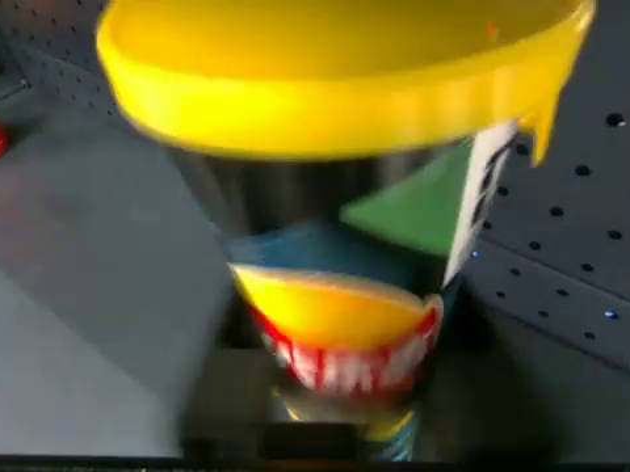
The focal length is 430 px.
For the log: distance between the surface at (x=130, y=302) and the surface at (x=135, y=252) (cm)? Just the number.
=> 3.9
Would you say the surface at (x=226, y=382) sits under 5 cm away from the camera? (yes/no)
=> no
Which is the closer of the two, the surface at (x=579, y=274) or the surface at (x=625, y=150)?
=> surface at (x=625, y=150)
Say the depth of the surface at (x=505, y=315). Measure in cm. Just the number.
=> 26.2
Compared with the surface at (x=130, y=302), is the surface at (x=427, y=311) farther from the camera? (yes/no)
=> no
